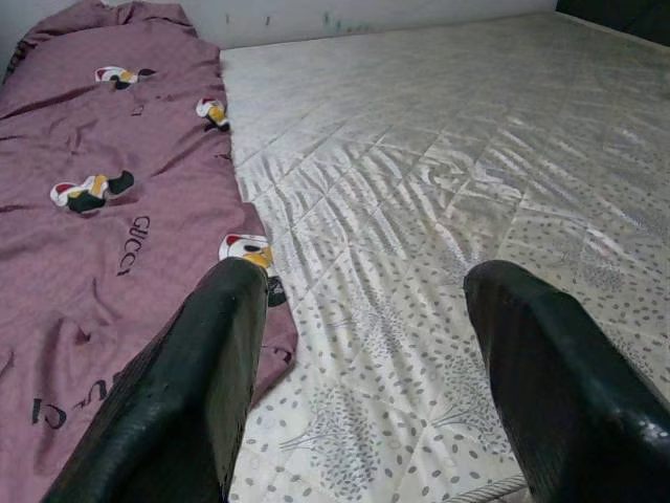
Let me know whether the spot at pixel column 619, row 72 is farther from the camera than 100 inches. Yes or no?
no
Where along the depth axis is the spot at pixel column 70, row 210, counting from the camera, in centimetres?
62.8 centimetres
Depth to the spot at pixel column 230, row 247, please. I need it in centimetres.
55.7 centimetres
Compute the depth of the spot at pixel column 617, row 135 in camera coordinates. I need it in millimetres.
810 millimetres
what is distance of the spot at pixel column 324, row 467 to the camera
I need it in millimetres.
373 millimetres
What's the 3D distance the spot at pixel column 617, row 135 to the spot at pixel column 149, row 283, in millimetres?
853 millimetres
